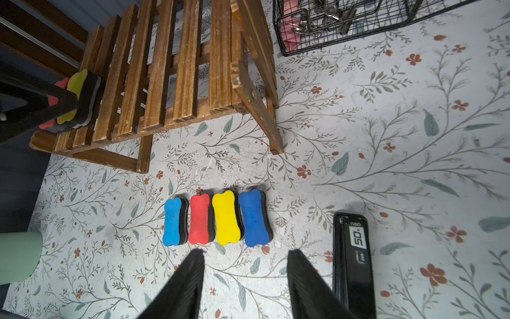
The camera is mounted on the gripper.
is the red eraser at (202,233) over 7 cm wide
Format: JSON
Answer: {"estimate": false}
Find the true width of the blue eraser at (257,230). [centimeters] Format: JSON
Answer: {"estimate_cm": 3.4}
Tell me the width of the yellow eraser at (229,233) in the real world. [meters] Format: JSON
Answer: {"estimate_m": 0.038}
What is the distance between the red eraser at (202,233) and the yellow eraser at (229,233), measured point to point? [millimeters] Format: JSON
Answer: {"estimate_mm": 45}
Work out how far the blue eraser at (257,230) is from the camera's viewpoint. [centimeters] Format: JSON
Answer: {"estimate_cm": 24.4}
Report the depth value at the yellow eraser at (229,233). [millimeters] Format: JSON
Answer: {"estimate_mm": 260}
